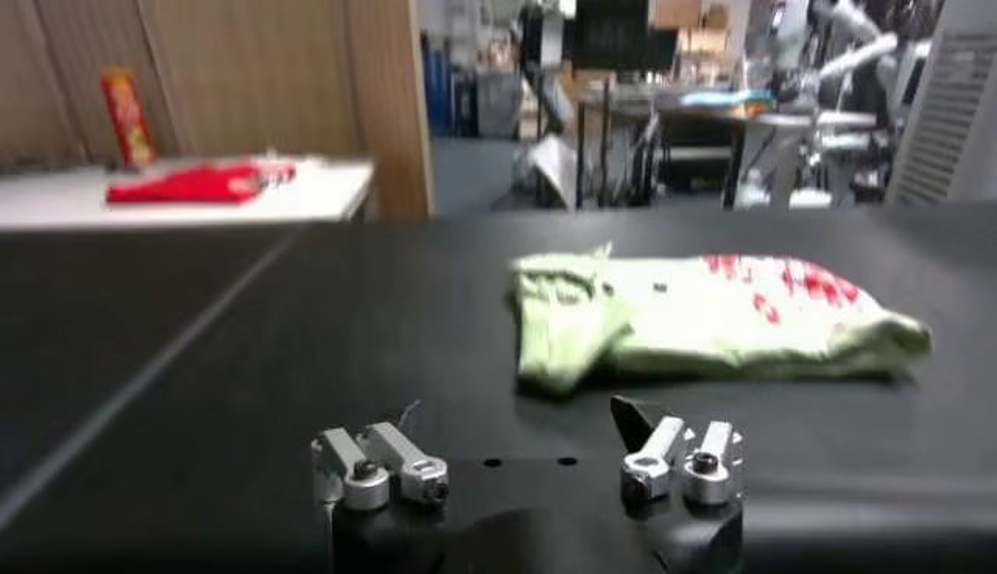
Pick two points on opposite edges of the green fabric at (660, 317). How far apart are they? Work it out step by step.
Real span: about 29.4 cm
Opposite edges: (522, 327), (875, 303)
Apparent span = sqrt((875 - 522)^2 + (327 - 303)^2) = 354 px
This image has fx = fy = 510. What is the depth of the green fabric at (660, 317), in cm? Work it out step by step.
Distance = focal length * real span / apparent span = 510 * 29.4 / 354 = 42.4 cm
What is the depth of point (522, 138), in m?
6.188
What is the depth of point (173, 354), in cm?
43.0
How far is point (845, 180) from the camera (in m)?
3.144
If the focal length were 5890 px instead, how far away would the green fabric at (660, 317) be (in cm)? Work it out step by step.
Distance = focal length * real span / apparent span = 5890 * 29.4 / 354 = 489.2 cm
